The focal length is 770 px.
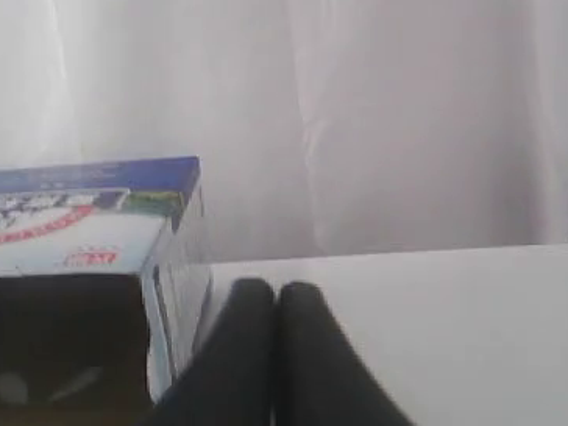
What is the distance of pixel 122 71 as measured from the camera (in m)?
0.82

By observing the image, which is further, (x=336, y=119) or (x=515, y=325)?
(x=336, y=119)

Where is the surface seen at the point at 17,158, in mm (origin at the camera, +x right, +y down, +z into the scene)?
(-300, -62, 866)

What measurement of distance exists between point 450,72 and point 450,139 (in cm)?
7.6

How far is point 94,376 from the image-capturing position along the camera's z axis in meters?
0.62

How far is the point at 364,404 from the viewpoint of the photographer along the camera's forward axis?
3.33 inches

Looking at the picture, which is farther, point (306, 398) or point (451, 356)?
point (451, 356)

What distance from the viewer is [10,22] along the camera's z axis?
0.80 metres

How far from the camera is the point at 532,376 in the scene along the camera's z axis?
0.58 meters

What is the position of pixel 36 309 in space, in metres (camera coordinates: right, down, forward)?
(-0.158, 0.061, 0.502)

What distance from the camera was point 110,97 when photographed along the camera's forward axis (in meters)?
0.83

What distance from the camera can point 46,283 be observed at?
48.9 centimetres

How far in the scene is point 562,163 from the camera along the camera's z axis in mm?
835

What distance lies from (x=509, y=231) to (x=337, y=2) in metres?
0.33

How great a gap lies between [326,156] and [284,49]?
0.13 meters

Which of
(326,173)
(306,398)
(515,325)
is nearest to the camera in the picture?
(306,398)

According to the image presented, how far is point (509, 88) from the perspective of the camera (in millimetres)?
827

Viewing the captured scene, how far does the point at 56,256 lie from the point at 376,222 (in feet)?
1.50

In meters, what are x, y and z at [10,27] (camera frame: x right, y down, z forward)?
(-0.291, -0.197, 0.803)

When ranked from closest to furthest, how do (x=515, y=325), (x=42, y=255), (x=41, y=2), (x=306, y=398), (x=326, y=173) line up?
(x=306, y=398) → (x=42, y=255) → (x=515, y=325) → (x=41, y=2) → (x=326, y=173)

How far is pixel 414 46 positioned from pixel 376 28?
4.5cm

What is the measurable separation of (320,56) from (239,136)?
127 mm

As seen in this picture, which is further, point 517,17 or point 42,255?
point 517,17
